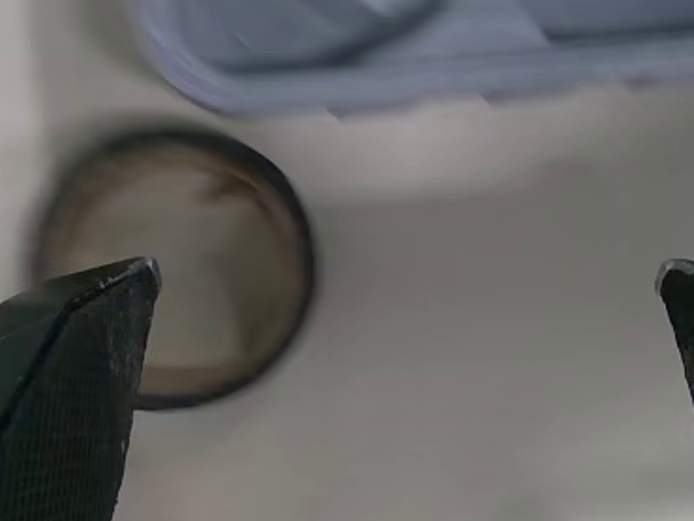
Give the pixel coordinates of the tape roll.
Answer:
(177, 270)

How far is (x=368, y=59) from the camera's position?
11.1cm

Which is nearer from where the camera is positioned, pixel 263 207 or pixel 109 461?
pixel 109 461

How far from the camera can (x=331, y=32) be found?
0.374ft

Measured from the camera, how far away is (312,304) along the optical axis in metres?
0.119

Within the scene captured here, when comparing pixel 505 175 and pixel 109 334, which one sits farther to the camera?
pixel 505 175

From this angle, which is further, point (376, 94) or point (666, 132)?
point (666, 132)

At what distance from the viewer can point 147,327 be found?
0.103m

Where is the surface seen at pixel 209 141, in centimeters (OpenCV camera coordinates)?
(-2.2, -1.9, 11.5)

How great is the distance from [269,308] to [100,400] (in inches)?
1.52

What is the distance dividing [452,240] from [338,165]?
0.023m

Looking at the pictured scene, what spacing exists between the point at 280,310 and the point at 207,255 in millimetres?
14

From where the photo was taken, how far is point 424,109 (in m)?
0.123

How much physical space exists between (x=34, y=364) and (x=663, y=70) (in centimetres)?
9.7

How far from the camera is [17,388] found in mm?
65

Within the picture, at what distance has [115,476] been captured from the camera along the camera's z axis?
89 mm

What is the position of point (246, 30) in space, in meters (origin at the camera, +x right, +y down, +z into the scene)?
(-0.015, -0.035, 0.111)

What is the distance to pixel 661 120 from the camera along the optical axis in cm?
12.9
